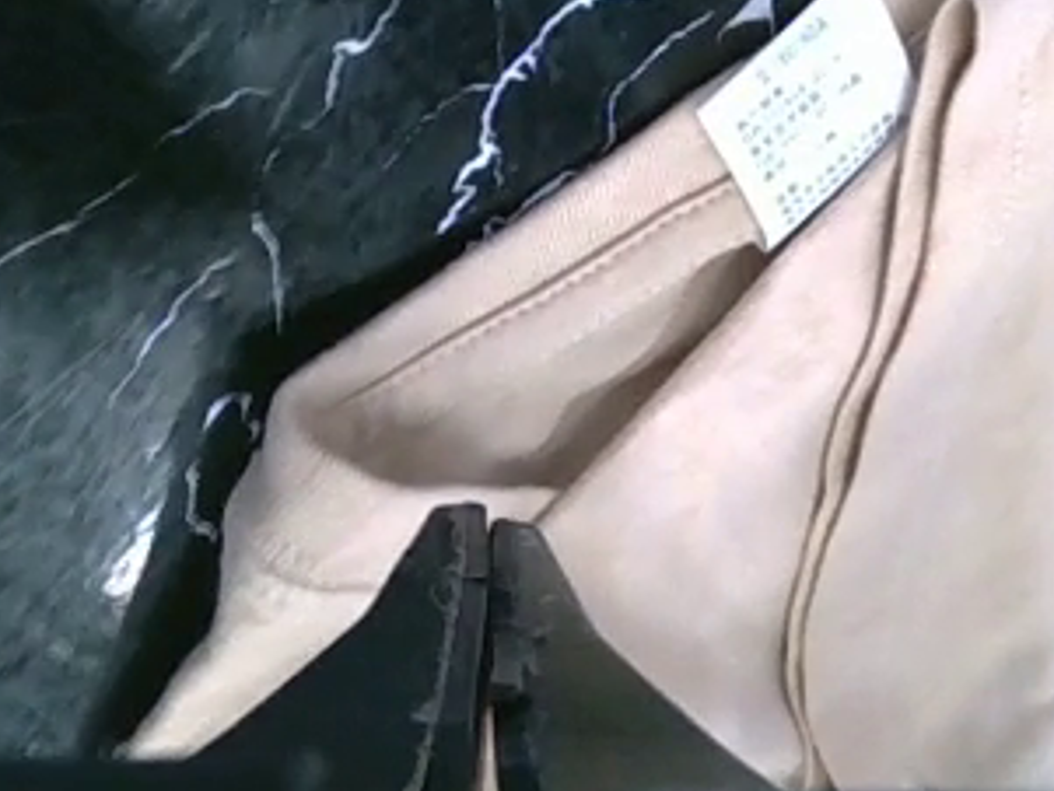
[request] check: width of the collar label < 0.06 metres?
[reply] yes
